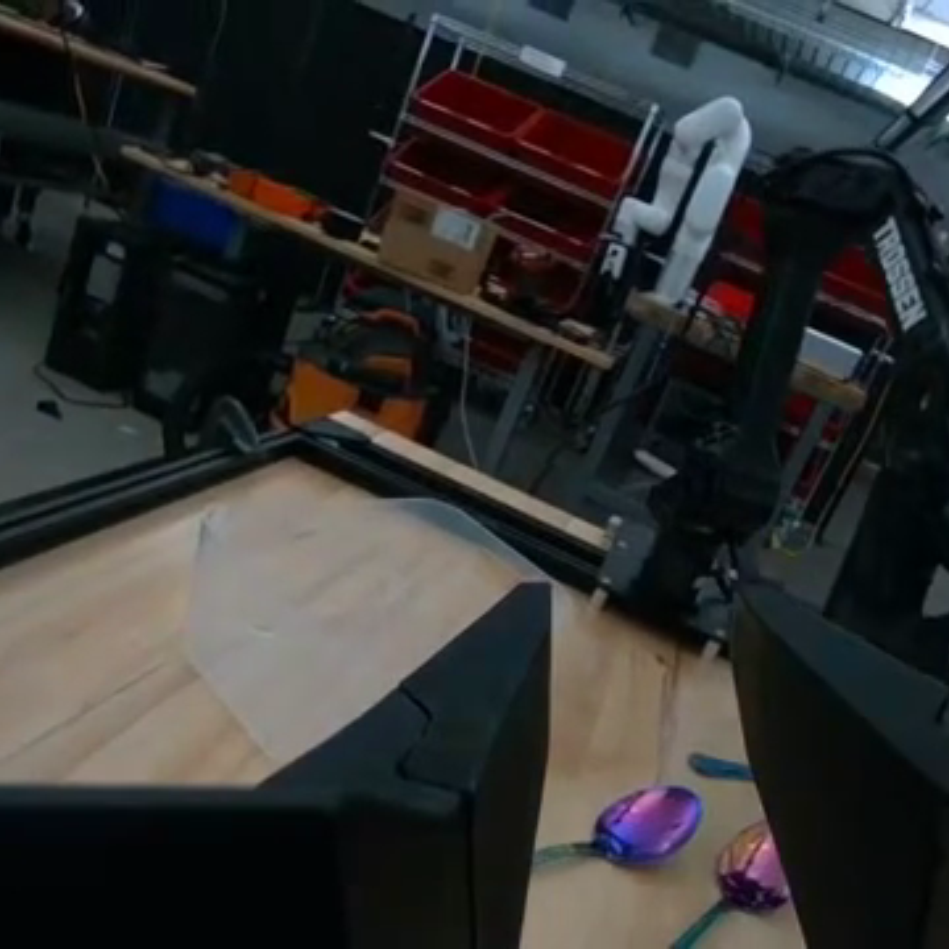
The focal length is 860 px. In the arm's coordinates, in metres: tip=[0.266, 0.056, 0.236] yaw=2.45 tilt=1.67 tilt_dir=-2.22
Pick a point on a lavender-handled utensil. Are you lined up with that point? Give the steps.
Lavender-handled utensil: at (649, 826)
Spot straight below the gripper: below the picture
Offset right in the picture: about 0.121 m
Offset up in the picture: about 0.300 m
Picture right, in the arm's axes = (cos(yaw), sin(yaw)) = (cos(2.45), sin(2.45)) = (-0.770, 0.638)
Picture up, in the arm's axes = (-sin(yaw), cos(yaw)) = (-0.638, -0.770)
Move = offset right * picture right + offset up * picture up = 0.121 * (-0.770, 0.638) + 0.300 * (-0.638, -0.770) = (-0.285, -0.154) m
Target = tip + move = (0.266, 0.056) + (-0.285, -0.154) = (-0.019, -0.098) m
Length of the move = sqrt((-0.285)^2 + (-0.154)^2) = 0.324 m
Lined up (within 0.02 m)? 0.324 >= 0.02, so no
